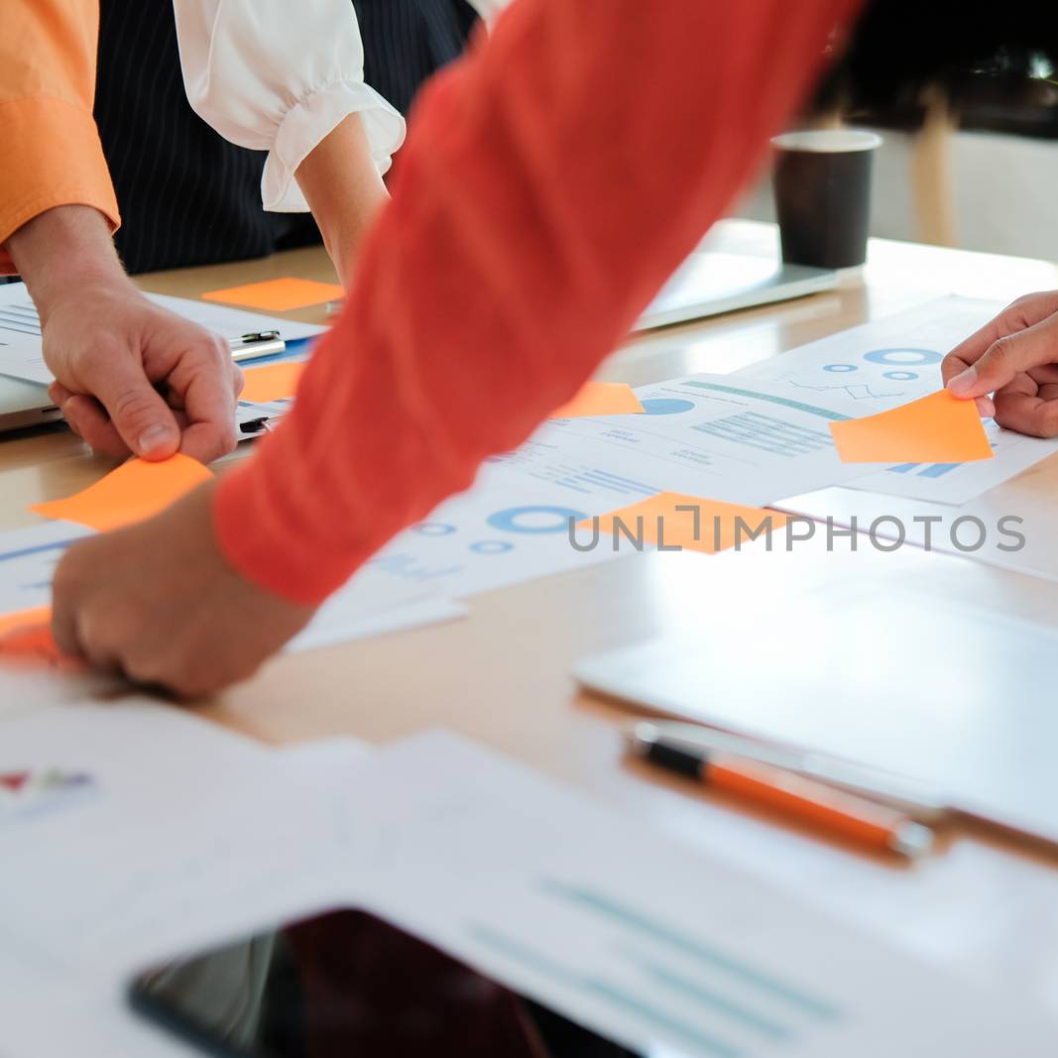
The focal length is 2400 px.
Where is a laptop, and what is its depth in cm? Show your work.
Pixel: (730, 288)
Opposite edges: (640, 316), (835, 272)
Apparent span = √((835 − 640)² + (316 − 272)²) = 200 px
Real span ≈ 15.0 cm
Distance = focal length × real span ÷ apparent span = 2400 × 15.0 ÷ 200 = 180.0 cm
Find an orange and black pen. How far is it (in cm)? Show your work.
Pixel: (790, 795)
Opposite edges: (632, 741), (930, 846)
Apparent span = √((930 − 632)² + (846 − 741)²) = 316 px
Real span ≈ 12.3 cm
Distance = focal length × real span ÷ apparent span = 2400 × 12.3 ÷ 316 = 93.4 cm
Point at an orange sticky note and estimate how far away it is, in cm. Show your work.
Pixel: (687, 523)
Opposite edges: (579, 523), (785, 524)
Apparent span = √((785 − 579)² + (524 − 523)²) = 206 px
Real span ≈ 10.6 cm
Distance = focal length × real span ÷ apparent span = 2400 × 10.6 ÷ 206 = 123.5 cm
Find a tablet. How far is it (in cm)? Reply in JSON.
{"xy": [989, 713], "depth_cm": 99.6}
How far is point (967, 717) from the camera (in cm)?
99.2
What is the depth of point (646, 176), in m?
0.874
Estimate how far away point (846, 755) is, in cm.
96.3
